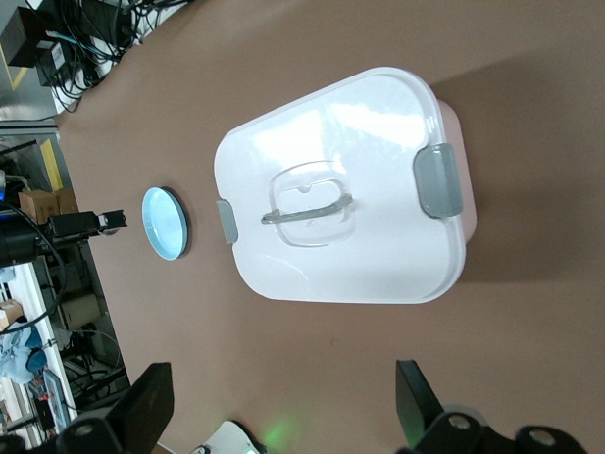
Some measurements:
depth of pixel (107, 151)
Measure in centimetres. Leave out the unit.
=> 109.9
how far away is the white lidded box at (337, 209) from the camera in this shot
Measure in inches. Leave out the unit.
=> 16.2
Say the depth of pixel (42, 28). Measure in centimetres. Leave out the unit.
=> 102.6
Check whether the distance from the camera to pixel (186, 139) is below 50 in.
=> Yes.
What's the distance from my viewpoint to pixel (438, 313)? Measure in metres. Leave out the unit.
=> 0.534
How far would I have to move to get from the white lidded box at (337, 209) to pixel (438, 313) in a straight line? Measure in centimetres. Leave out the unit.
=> 24.3
